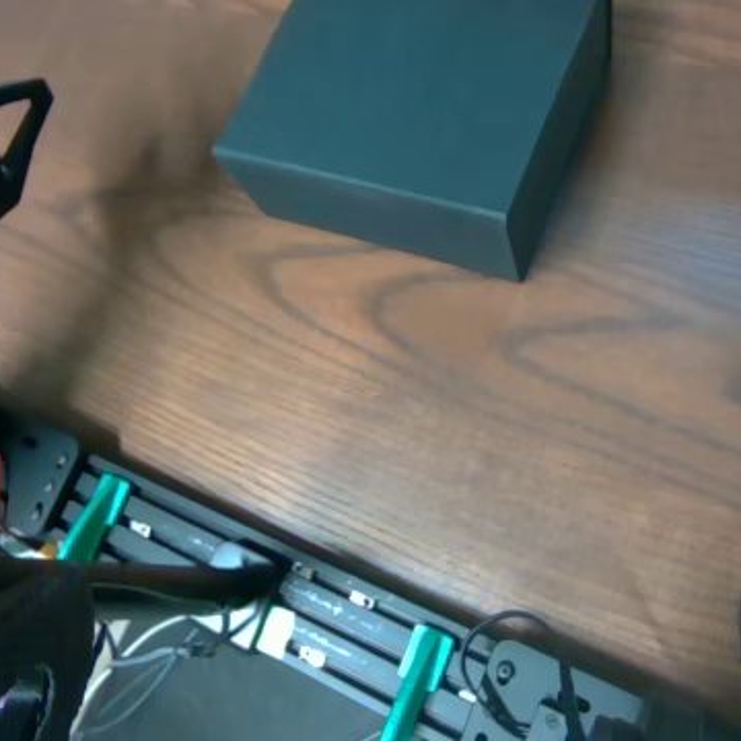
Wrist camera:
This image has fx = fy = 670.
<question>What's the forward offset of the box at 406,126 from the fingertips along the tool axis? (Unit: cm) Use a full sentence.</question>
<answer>The forward distance from the fingertips along the gripper's axis to the box at 406,126 is 33.7 cm.</answer>
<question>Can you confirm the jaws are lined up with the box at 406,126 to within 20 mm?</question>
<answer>no</answer>
